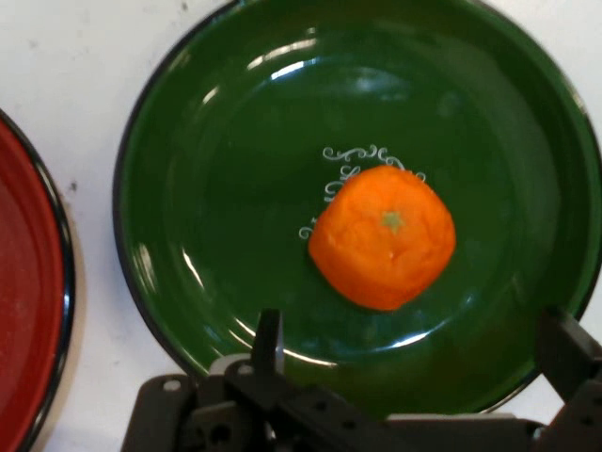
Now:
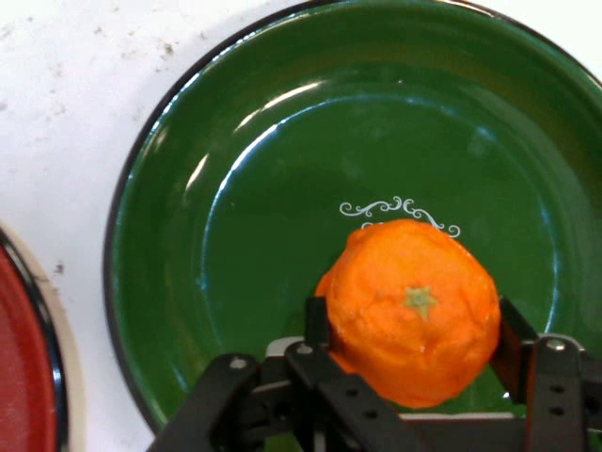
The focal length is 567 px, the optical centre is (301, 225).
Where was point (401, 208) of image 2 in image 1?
[376, 155]
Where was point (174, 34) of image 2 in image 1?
out of view
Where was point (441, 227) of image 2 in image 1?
[410, 172]
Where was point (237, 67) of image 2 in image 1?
[242, 21]
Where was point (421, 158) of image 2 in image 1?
[396, 114]
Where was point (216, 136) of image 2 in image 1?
[219, 81]
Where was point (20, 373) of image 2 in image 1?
[34, 269]
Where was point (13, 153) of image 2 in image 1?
[40, 86]
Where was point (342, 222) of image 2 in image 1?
[325, 164]
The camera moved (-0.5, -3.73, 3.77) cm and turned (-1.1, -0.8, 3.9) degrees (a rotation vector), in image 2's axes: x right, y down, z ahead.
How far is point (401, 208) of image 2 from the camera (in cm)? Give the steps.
In image 1: (376, 155)
Lens distortion: small
With the camera's turn undone = (376, 155) rotated by (1.1, 0.8, -3.9) degrees = (379, 139)
Disparity in y = 139 - 208 = -69 px
Pixels from centre = 139 - 225 = -86 px
Depth = (focal length * move down - pixels from centre * move ahead) / disparity = (567 * (-3.73) - (-86) * 3.77) / (-69) = (-2114.91 - (-324.22)) / (-69) = -1790.69 / (-69) = 26.0 cm
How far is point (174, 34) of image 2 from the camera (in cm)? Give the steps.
In image 1: out of view, so can't triangulate
Depth by eye ≈ 27.6 cm
